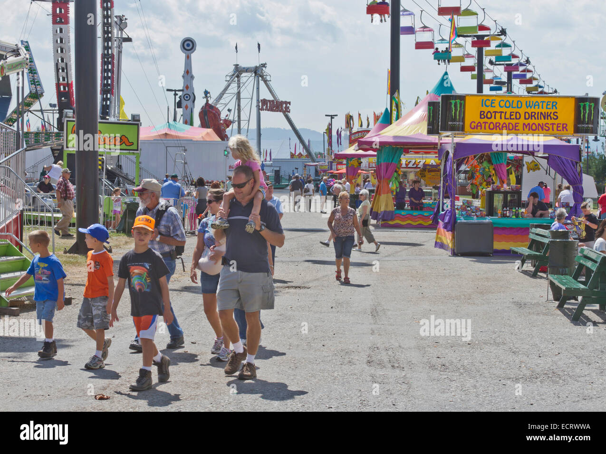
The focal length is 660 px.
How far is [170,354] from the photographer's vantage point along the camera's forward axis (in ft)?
22.6

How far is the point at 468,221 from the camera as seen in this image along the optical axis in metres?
16.6

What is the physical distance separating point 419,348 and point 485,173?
73.6 feet

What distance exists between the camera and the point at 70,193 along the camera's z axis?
1851 cm

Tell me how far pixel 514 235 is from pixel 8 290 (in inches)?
499

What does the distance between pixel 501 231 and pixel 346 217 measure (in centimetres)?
628

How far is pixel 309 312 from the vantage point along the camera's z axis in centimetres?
931

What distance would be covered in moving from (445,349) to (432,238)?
47.3 ft

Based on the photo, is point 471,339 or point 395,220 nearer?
point 471,339

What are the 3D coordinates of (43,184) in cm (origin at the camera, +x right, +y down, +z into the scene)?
(-810, -131, 2048)

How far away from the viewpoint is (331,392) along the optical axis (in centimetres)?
557

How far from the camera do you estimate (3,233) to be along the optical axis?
9.31 metres

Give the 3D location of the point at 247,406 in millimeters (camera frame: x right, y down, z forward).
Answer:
(-433, 1401, 5115)

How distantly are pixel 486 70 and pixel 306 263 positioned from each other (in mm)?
31780

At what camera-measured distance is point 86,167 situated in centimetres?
1442

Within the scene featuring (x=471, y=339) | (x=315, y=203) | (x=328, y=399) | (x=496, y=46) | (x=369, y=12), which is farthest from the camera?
(x=315, y=203)

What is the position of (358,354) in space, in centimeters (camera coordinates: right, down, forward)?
(59, 135, 695)

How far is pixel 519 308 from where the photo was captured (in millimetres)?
9779

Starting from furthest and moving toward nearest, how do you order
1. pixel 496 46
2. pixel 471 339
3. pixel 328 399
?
pixel 496 46
pixel 471 339
pixel 328 399

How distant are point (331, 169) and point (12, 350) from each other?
6187 centimetres

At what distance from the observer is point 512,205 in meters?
17.6

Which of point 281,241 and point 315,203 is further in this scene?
point 315,203

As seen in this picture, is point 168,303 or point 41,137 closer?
point 168,303
